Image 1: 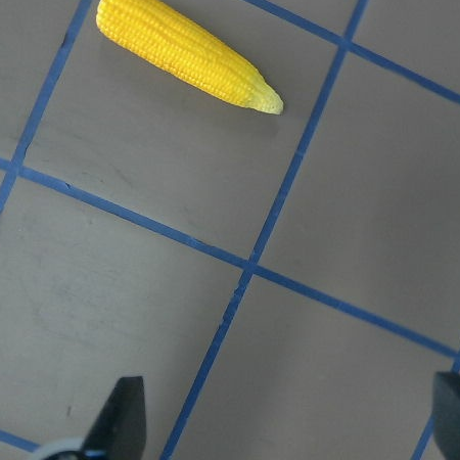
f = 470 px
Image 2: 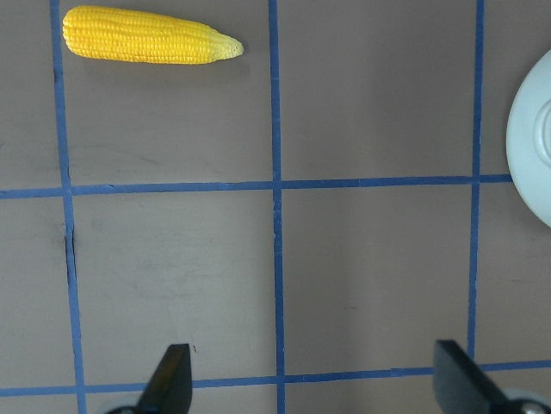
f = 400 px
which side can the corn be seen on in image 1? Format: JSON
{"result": "left"}
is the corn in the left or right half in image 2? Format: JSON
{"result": "left"}
